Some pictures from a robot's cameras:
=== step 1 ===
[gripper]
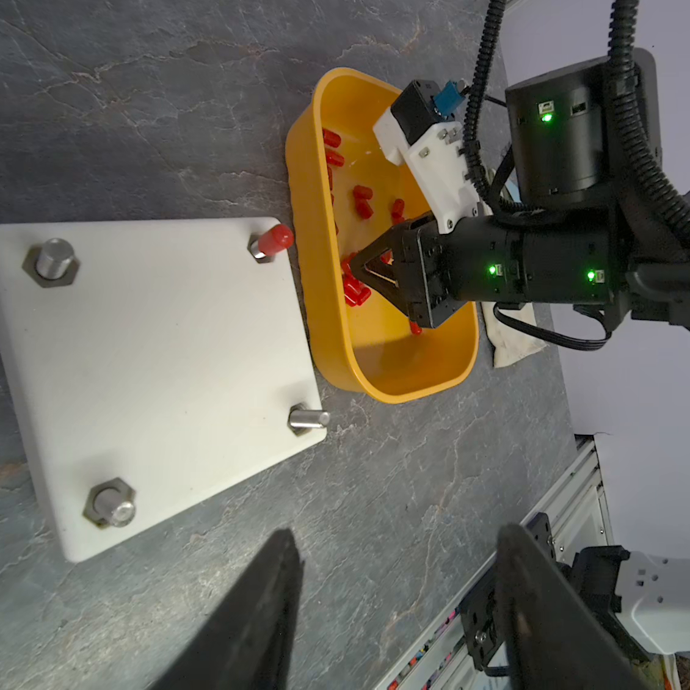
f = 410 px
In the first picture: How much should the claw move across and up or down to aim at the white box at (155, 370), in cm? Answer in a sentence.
Aligning the claw with the white box at (155, 370) in the end effector's frame takes 9.0 cm left and 0.0 cm up.
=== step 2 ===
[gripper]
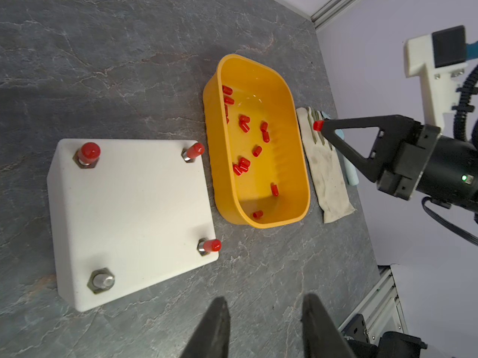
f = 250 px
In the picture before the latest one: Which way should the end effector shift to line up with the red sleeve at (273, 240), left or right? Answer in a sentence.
With the gripper as reference, the red sleeve at (273, 240) sits to the left.
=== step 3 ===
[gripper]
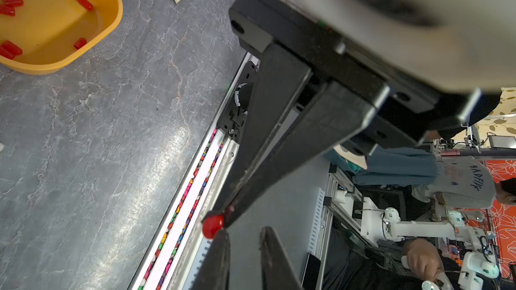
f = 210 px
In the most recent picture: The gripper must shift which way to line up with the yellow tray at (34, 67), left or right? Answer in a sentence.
To grasp the yellow tray at (34, 67), the jaws have to slide left.
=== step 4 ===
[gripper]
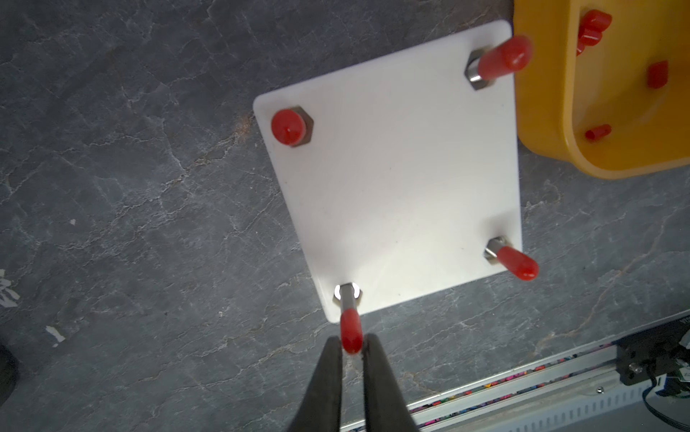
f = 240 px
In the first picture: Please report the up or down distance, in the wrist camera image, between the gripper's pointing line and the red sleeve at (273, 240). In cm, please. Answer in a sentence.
In the gripper frame, the red sleeve at (273, 240)'s up/down displacement from the approach line is 3.3 cm up.
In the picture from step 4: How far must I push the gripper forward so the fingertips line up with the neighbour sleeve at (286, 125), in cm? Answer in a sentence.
The forward offset of the neighbour sleeve at (286, 125) from the gripper's fingertips along the tool axis is 2.1 cm.
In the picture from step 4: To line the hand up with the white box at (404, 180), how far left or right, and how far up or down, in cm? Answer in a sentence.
To center the white box at (404, 180) on the tool axis, the gripper moves 2.5 cm right and 5.2 cm up.
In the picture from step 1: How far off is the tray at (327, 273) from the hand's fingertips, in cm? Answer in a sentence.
From the fingertips, the distance to the tray at (327, 273) comes to 21.7 cm.
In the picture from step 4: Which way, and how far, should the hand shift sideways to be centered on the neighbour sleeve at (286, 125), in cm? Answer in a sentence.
To line the gripper up with the neighbour sleeve at (286, 125), it needs to move 2.0 cm left.
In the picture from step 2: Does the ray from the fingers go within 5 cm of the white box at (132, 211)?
no
